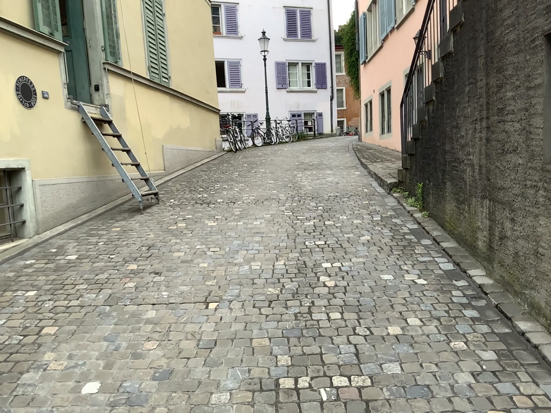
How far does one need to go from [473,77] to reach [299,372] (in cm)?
266

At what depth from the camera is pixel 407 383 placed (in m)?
2.30

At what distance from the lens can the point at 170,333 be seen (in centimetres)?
284

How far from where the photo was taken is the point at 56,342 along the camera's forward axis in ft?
9.09

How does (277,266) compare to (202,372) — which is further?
(277,266)

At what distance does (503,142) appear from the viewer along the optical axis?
3117 mm

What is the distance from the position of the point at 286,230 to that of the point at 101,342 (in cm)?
252

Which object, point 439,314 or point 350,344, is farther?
point 439,314

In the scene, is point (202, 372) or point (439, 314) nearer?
point (202, 372)

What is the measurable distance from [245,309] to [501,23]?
260cm

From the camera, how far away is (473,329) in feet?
9.19

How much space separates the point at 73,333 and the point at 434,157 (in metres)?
3.71

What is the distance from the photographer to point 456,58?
3975mm

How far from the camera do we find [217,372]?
2.43m

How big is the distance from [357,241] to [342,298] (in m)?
1.33

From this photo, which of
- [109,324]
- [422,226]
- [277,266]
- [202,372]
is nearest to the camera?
[202,372]

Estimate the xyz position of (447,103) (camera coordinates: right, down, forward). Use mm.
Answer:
(1638, -959, 4242)

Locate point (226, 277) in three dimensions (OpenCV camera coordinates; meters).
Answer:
(-0.36, 0.57, 3.71)

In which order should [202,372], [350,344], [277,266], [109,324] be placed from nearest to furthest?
1. [202,372]
2. [350,344]
3. [109,324]
4. [277,266]

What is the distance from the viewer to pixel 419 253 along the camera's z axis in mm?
4102

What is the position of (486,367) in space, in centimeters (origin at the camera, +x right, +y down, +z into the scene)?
(114, 85, 242)

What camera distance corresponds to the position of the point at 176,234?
4.93 m

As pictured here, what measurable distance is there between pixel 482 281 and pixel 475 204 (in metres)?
0.62
